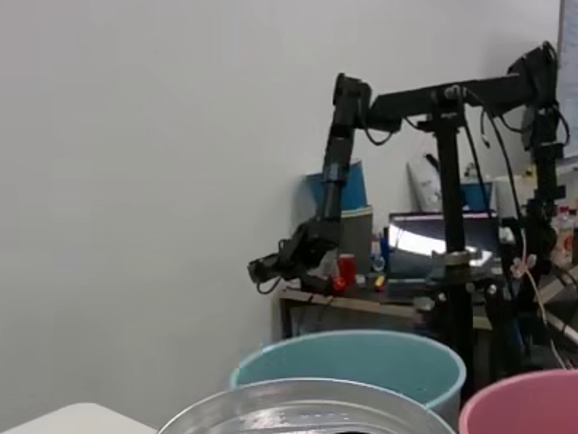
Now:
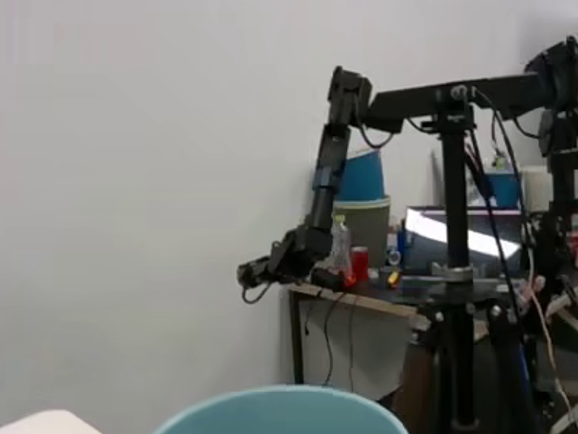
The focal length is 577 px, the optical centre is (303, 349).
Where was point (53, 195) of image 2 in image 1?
[57, 208]
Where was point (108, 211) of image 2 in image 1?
[109, 223]
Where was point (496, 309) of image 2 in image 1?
[493, 287]
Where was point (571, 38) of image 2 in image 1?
[546, 43]
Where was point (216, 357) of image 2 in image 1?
[214, 364]
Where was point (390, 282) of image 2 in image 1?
[377, 286]
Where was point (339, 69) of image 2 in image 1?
[341, 75]
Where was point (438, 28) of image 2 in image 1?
[408, 48]
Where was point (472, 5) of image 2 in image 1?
[438, 26]
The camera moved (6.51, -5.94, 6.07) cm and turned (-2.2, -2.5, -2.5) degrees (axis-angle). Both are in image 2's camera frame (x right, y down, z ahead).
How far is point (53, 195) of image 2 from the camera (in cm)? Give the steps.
In image 1: (57, 208)
Lens distortion: small
Corrected for the turn = (57, 208) rotated by (2.2, 2.5, 2.5) degrees = (91, 177)
Shift in x = 91 − 53 = 38 px
Pixels from centre = 91 − 303 = -212 px
Depth = (focal length × move right − pixels from centre × move ahead) / shift = (577 × 6.51 − (-212) × 6.07) / 38 = (3756.27 − (-1286.84)) / 38 = 5043.11 / 38 = 132.7 cm
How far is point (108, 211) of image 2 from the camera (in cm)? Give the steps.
In image 1: (109, 223)
Lens distortion: small
Corrected for the turn = (109, 223) rotated by (2.2, 2.5, 2.5) degrees = (141, 194)
Shift in x = 141 − 108 = 33 px
Pixels from centre = 141 − 303 = -162 px
Depth = (focal length × move right − pixels from centre × move ahead) / shift = (577 × 6.51 − (-162) × 6.07) / 33 = (3756.27 − (-983.34)) / 33 = 4739.61 / 33 = 143.6 cm
